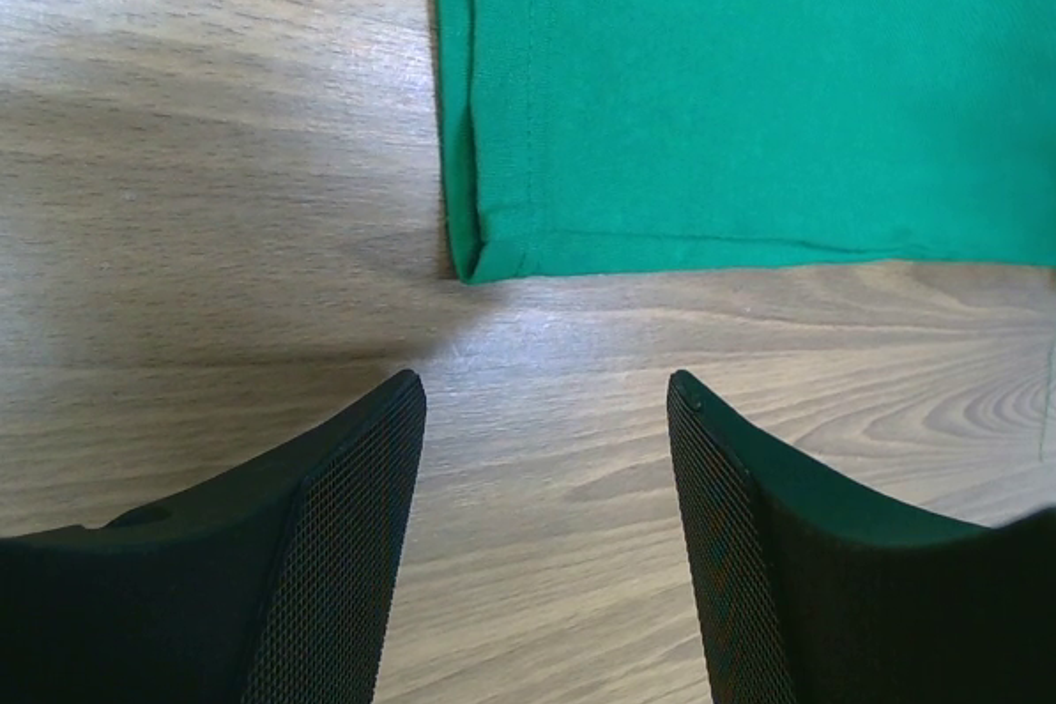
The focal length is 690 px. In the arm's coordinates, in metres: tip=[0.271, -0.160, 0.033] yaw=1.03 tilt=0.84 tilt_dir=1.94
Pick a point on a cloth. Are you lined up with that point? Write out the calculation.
Cloth: at (720, 68)
Where the gripper would land if lowered vertically: (483, 345)
Gap right in the image ≈ 0.074 m
Gap up in the image ≈ 0.068 m
Image right, in the arm's axes = (cos(yaw), sin(yaw)) = (cos(1.03), sin(1.03)) = (0.515, 0.857)
Image up, in the arm's axes = (-sin(yaw), cos(yaw)) = (-0.857, 0.515)
Move = gap right * image right + gap up * image up = 0.074 * (0.515, 0.857) + 0.068 * (-0.857, 0.515) = (-0.020, 0.098) m
Goal = tip + move = (0.271, -0.160) + (-0.020, 0.098) = (0.251, -0.062) m
Distance to move = sqrt((-0.020)^2 + 0.098^2) = 0.100 m
Lined up (within 0.02 m)? 0.100 >= 0.02, so no
